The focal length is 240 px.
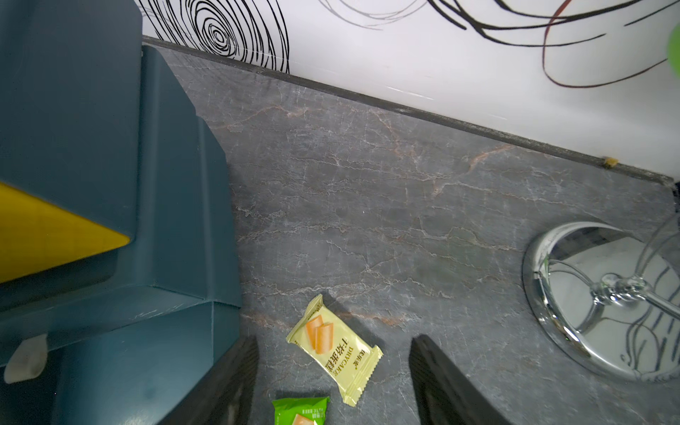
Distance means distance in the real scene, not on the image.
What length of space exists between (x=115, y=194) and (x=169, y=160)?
66 millimetres

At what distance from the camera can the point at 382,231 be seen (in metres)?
0.29

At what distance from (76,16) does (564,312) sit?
1.402 ft

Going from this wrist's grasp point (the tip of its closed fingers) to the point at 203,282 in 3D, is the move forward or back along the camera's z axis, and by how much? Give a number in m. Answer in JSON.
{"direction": "forward", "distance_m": 0.096}

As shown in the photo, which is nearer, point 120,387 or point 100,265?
point 100,265

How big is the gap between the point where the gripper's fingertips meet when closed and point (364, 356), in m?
0.16

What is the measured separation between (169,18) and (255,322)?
554 millimetres

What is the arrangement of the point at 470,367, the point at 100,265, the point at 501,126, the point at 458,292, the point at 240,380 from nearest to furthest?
the point at 240,380 → the point at 100,265 → the point at 470,367 → the point at 458,292 → the point at 501,126

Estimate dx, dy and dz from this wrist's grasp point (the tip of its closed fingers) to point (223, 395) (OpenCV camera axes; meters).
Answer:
(-0.032, -0.001, -0.027)

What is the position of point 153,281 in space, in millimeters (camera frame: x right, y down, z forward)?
(-102, 37, 134)

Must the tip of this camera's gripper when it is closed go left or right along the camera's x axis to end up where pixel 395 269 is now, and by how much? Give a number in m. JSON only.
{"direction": "right", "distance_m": 0.071}

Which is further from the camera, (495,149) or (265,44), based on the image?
(265,44)

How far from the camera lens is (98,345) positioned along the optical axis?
249 mm

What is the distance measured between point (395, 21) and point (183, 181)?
320 millimetres

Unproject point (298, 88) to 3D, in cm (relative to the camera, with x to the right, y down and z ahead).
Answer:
(-5.8, -19.3, 39.9)

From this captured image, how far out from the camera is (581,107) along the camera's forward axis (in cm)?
30.5

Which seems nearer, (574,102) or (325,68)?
(574,102)

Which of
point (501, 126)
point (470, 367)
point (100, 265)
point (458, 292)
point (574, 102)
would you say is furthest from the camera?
point (501, 126)

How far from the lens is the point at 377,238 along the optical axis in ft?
0.95

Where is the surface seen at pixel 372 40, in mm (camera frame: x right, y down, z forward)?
(57, -233, 346)

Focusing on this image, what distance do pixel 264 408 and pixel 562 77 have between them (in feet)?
1.58

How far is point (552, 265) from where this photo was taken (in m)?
0.25

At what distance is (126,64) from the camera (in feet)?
0.53

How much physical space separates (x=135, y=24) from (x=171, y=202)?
0.14m

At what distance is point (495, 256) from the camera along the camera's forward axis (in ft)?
0.90

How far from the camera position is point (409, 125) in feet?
1.18

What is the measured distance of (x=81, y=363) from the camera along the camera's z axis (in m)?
0.24
